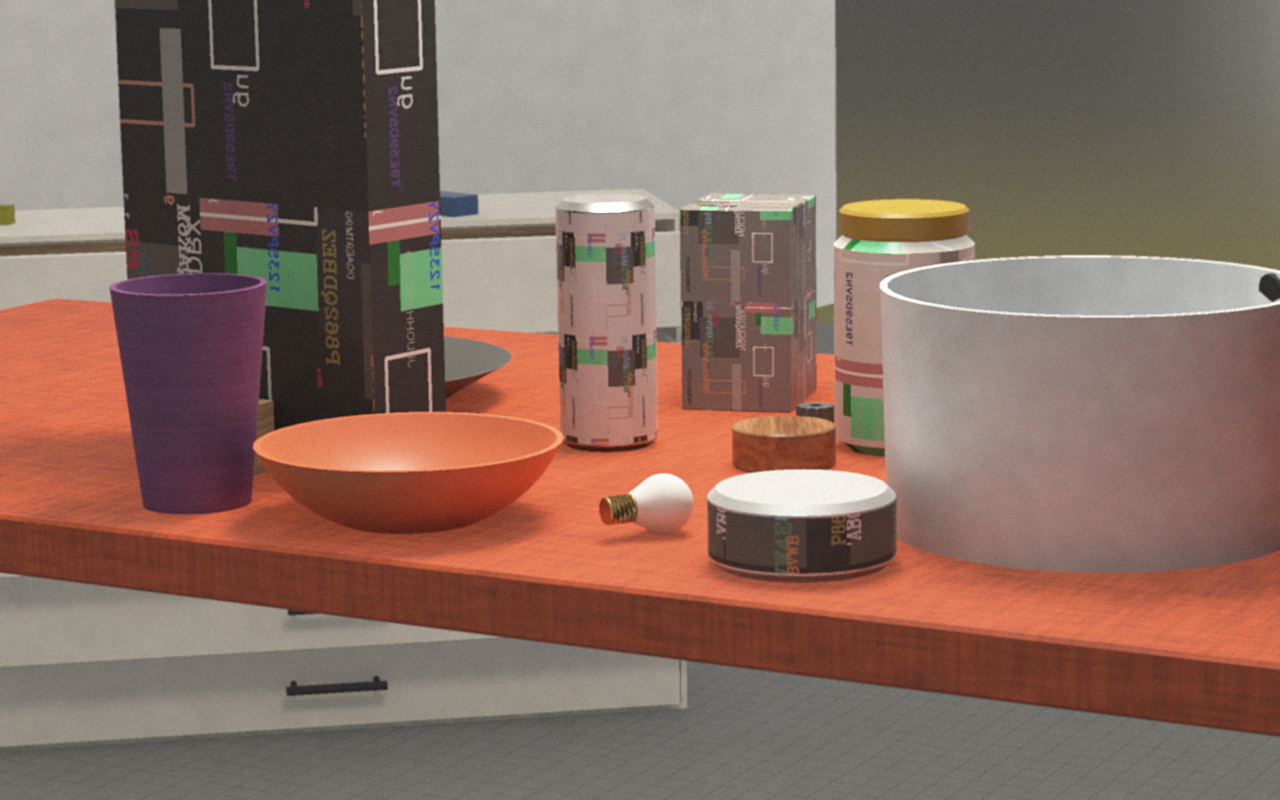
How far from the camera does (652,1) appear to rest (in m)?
6.102

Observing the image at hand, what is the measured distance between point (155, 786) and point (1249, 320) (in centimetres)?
219.3

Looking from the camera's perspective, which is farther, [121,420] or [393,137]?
[121,420]

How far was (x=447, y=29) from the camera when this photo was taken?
5584 mm

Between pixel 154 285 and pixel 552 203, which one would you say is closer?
pixel 154 285

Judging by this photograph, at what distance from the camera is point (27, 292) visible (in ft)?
10.864

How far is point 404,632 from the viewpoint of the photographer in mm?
3458

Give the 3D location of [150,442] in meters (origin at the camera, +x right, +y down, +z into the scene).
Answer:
(-0.240, 0.021, 1.519)

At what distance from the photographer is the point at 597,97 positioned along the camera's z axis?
598.0cm

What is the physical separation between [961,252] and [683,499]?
0.843 ft

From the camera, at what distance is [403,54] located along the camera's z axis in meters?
1.574

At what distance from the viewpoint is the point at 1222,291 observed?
1.515 metres

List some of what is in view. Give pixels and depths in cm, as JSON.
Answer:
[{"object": "box", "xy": [748, 302], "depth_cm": 176.1}, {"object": "bulb", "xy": [651, 505], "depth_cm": 145.0}]

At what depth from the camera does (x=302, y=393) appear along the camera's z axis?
1.613 metres

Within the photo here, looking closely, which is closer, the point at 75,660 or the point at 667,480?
the point at 667,480

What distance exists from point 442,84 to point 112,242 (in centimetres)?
206.8

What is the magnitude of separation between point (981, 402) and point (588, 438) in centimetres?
33.2

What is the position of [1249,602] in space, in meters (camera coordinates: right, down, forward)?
(0.259, 0.086, 1.318)
